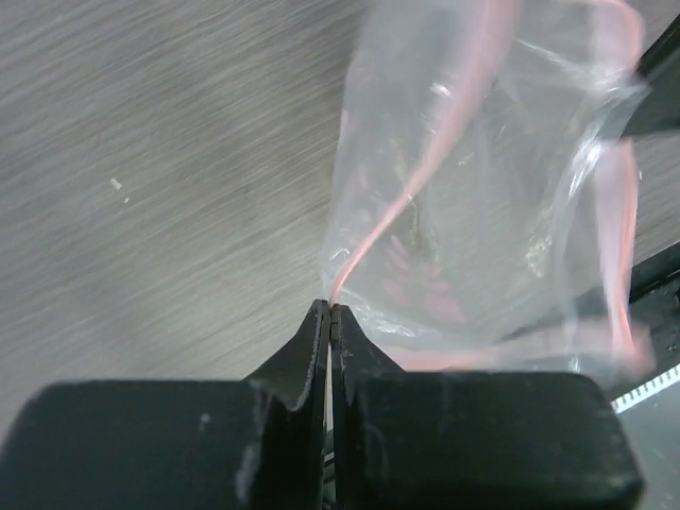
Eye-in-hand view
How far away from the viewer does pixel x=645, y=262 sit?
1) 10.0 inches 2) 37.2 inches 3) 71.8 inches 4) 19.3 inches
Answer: 4
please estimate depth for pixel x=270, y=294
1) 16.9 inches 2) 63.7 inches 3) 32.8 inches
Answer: 1
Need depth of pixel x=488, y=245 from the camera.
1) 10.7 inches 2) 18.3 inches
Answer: 2
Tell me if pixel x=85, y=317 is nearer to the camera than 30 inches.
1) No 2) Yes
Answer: 2
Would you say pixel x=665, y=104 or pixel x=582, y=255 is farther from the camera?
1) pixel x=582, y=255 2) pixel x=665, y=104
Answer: 1
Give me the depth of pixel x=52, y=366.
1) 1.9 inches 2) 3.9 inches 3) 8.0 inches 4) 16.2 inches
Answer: 4
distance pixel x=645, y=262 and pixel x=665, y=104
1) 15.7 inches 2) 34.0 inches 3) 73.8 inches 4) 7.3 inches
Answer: 1
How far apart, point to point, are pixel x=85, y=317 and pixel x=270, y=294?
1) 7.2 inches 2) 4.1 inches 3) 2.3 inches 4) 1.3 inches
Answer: 1
